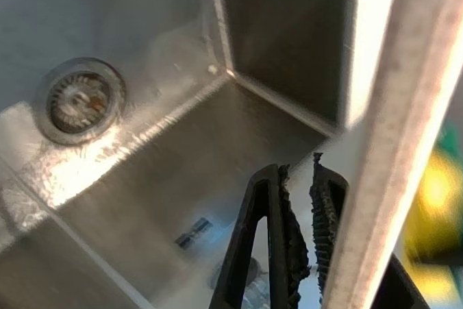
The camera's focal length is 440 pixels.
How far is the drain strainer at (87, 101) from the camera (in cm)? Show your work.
Actual size ~ 11.0 cm
Edge pixels: (37, 101), (123, 101)
Apparent size = 123 - 37 = 86 px
Depth = focal length * actual size / apparent size = 440 * 11.0 / 86 = 56.3 cm
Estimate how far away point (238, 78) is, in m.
0.702
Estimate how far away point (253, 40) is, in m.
0.629
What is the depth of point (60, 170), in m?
0.568
